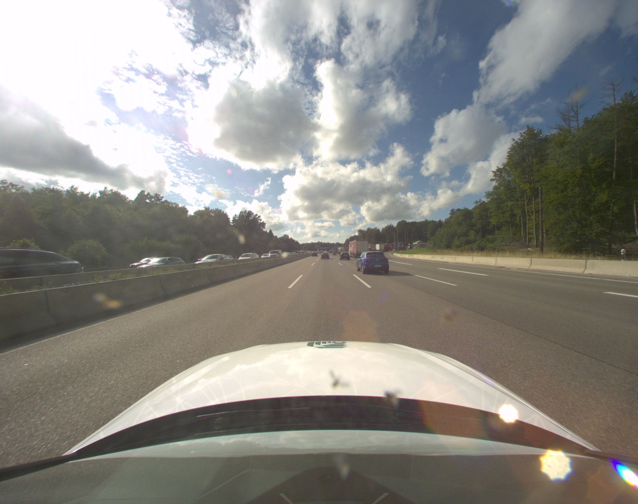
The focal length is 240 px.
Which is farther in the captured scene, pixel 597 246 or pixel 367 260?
pixel 597 246

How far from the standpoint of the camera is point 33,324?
4.80 meters

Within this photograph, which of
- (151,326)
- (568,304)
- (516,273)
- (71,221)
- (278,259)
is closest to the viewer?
(151,326)

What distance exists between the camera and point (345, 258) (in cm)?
4312

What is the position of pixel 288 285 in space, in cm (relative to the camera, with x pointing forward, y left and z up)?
(1122, 164, -160)

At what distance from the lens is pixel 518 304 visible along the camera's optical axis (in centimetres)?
656

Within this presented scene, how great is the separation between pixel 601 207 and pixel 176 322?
4702cm

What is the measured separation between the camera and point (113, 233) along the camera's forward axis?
4876cm

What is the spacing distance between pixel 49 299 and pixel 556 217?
163ft

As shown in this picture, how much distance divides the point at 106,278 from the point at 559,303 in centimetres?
1371

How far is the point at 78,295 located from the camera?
584 cm

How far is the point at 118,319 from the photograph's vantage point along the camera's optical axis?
5.70 m

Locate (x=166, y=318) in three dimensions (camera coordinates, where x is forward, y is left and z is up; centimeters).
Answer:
(574, 378, -160)

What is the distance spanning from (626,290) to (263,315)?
12.3m

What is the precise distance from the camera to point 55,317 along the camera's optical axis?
5243 millimetres

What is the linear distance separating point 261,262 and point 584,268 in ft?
73.8

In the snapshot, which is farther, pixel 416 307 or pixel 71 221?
pixel 71 221

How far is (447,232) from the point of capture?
78945 mm

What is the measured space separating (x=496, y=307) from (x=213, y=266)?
1292cm

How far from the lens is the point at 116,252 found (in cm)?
4425

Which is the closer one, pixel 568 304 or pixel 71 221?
pixel 568 304

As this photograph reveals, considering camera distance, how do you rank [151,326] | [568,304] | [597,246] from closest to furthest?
1. [151,326]
2. [568,304]
3. [597,246]

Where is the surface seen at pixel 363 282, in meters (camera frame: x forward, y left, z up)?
(11.71, -1.96, -1.55)
